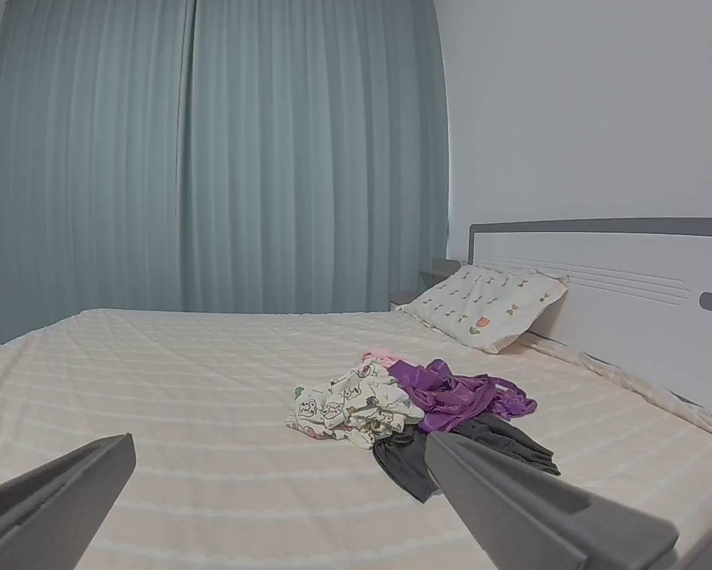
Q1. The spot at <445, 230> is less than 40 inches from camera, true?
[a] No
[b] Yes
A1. a

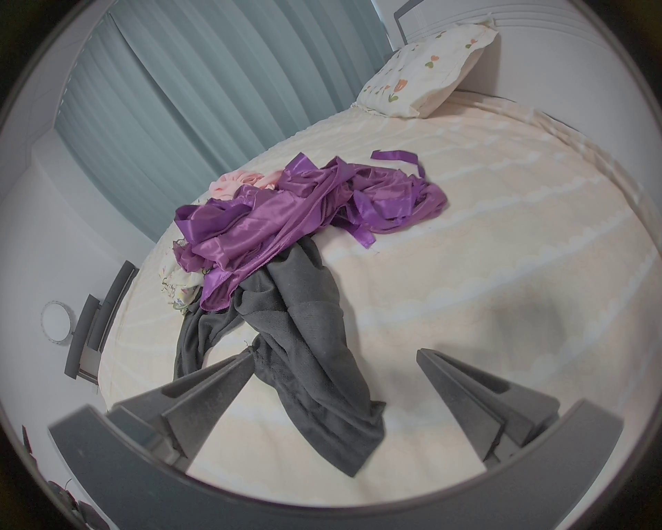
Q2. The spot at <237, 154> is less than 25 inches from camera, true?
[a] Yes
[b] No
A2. b

